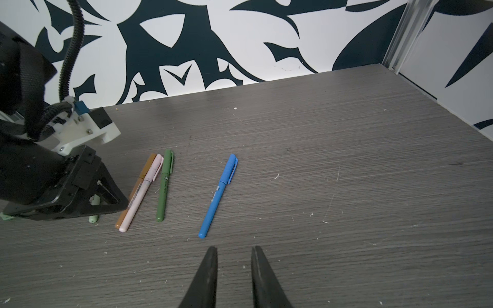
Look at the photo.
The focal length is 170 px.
Answer: to be horizontally centred in the photo, the dark green pen at (167,170) moves right.
the location of the dark green pen at (167,170) relative to the blue pen at (231,164), in camera left/right, up/down, forward/back: 12 cm left, 1 cm down and 2 cm forward
